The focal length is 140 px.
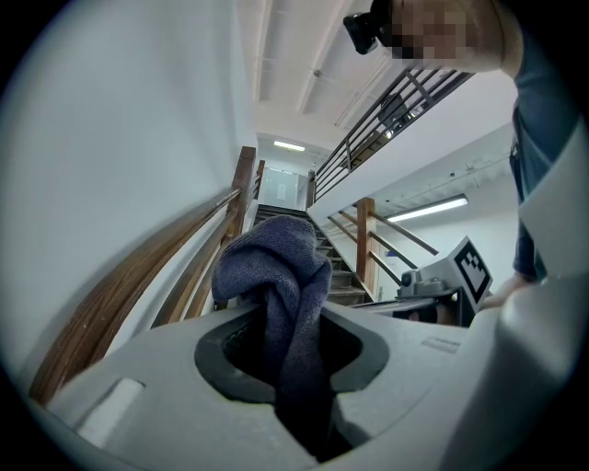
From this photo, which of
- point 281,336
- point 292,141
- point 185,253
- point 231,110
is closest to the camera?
point 281,336

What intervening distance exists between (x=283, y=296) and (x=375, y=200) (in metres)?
1.96

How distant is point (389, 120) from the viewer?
1307 mm

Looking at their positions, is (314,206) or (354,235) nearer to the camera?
(354,235)

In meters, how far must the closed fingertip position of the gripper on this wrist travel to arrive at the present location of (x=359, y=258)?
1.53

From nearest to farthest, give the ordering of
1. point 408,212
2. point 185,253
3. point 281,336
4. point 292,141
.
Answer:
1. point 281,336
2. point 185,253
3. point 408,212
4. point 292,141

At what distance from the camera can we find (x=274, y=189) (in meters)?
5.17

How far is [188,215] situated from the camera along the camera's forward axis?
0.40m

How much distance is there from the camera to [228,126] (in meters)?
0.69

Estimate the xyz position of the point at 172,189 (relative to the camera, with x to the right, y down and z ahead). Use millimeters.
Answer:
(-389, -146, 350)

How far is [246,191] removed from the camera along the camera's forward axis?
45.72 inches

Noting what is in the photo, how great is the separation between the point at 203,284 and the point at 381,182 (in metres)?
1.69

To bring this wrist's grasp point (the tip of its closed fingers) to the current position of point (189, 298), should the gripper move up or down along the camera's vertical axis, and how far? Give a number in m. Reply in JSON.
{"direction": "down", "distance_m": 0.156}

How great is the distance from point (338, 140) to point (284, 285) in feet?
16.75

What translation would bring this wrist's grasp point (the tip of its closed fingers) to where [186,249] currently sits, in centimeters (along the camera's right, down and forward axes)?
(-46.8, 1.2, 39.7)

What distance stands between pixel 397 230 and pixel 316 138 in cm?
395.0

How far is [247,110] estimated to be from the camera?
3.166 feet

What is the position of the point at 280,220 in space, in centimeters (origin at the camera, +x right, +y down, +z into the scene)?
(-0.9, -1.0, 9.4)

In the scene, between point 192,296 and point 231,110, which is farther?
point 231,110

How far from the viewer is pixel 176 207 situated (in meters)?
0.39

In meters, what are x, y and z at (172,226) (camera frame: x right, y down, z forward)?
(-0.334, -0.021, 0.311)

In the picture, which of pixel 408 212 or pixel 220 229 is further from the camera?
pixel 408 212

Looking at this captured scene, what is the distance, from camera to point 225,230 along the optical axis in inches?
30.88

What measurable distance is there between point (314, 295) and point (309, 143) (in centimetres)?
456.0

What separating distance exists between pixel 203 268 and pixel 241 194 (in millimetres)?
813

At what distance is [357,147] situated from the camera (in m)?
1.95

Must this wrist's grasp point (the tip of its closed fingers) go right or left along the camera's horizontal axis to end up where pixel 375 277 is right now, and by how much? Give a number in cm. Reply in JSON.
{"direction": "right", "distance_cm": 88.1}
